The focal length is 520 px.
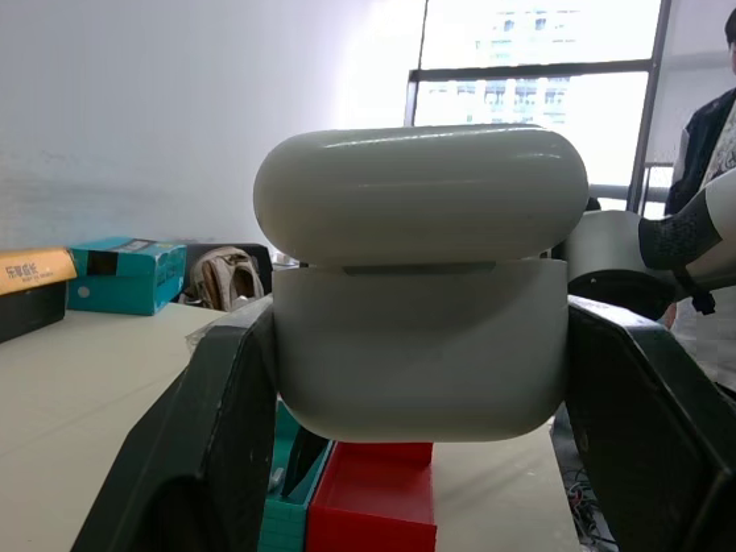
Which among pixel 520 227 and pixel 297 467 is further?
pixel 297 467

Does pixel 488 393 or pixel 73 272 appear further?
pixel 73 272

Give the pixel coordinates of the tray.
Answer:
[372,515]

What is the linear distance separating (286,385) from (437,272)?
3.4cm

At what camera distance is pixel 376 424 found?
8.9 centimetres

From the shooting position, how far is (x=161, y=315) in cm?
85.6

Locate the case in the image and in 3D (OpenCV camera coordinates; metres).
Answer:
[417, 289], at (0.008, 0.002, 0.086)

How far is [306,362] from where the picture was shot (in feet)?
0.29

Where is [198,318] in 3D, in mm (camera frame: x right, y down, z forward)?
(-283, 71, 858)

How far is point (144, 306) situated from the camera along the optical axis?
838 millimetres

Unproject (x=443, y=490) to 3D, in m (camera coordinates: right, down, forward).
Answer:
(0.056, 0.162, 0.390)

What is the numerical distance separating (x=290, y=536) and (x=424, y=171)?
0.876 ft

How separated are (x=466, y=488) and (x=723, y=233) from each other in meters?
0.25

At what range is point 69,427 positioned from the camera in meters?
0.43

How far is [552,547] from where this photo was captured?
33.8 cm

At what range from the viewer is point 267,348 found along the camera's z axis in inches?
3.60

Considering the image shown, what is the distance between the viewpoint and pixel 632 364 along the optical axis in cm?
7.1

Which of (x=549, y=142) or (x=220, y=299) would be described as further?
(x=220, y=299)
